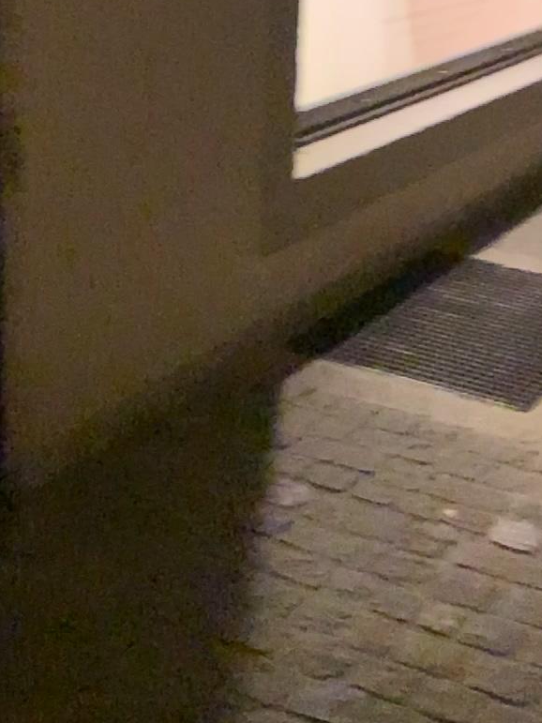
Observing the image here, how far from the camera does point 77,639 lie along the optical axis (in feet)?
7.85

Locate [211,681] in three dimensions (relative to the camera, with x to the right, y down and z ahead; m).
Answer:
(-0.09, 0.48, 2.30)

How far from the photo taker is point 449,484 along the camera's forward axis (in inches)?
116

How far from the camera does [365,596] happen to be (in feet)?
8.36

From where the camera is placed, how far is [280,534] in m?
2.73

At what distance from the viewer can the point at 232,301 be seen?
10.8 feet

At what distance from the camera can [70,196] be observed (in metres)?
2.70

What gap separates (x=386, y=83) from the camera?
13.3 ft

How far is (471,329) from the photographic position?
3.71 meters

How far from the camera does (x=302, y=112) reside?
3.44 m
